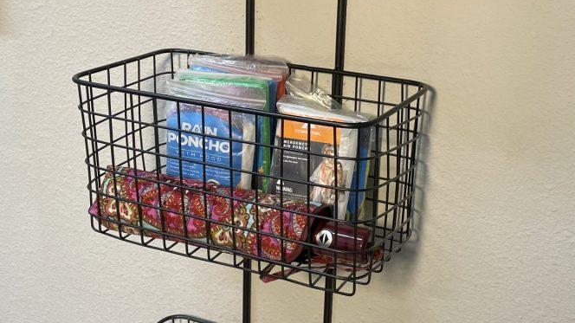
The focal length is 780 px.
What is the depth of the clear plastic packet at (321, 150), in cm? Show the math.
Opposite edges: (350, 109), (335, 218)
True size ≈ 12.1 cm
Size in the image = √((350 - 335)² + (218 - 109)²) = 110 px
Distance = focal length · true size / size in the image = 780 · 12.1 / 110 = 85.8 cm
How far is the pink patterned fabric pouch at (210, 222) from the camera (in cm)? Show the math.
Opposite edges: (96, 194), (311, 239)
True size ≈ 25.0 cm
Size in the image = √((311 - 96)² + (239 - 194)²) = 220 px
Distance = focal length · true size / size in the image = 780 · 25.0 / 220 = 88.6 cm
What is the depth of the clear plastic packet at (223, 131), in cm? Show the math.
Opposite edges: (223, 72), (223, 186)
True size ≈ 13.3 cm
Size in the image = 186 - 72 = 114 px
Distance = focal length · true size / size in the image = 780 · 13.3 / 114 = 91.0 cm
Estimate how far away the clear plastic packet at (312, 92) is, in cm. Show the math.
Opposite edges: (288, 76), (339, 108)
True size ≈ 7.1 cm
Size in the image = √((339 - 288)² + (108 - 76)²) = 60 px
Distance = focal length · true size / size in the image = 780 · 7.1 / 60 = 92.3 cm
